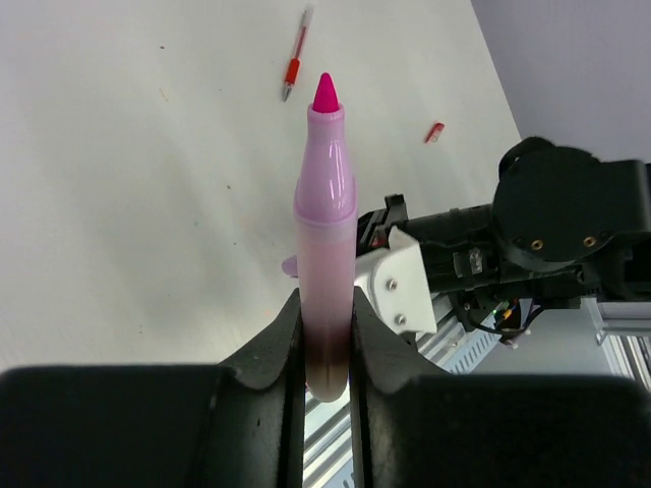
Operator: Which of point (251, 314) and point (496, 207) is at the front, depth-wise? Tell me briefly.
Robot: Should be point (496, 207).
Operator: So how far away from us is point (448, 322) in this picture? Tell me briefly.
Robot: About 0.53 m from the camera.
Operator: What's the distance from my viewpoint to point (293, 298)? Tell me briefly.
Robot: That's 0.13 m.
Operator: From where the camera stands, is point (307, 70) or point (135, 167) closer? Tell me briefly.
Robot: Point (135, 167) is closer.
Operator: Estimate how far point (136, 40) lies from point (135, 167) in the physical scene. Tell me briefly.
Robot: Around 0.12 m, point to point.
